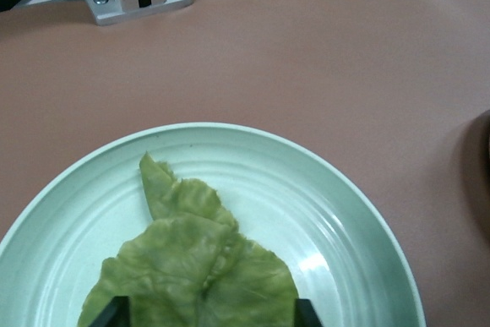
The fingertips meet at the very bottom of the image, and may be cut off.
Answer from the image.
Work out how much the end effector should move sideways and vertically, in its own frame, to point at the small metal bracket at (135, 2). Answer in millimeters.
The gripper should go 66 millimeters left and 205 millimeters up.
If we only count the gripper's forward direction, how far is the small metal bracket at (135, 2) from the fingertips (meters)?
Still 0.110 meters.
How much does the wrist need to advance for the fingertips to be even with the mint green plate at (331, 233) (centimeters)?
1.7 centimeters ahead.
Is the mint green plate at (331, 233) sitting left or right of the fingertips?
The answer is right.
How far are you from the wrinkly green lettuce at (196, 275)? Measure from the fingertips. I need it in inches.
1.1 inches in a straight line.
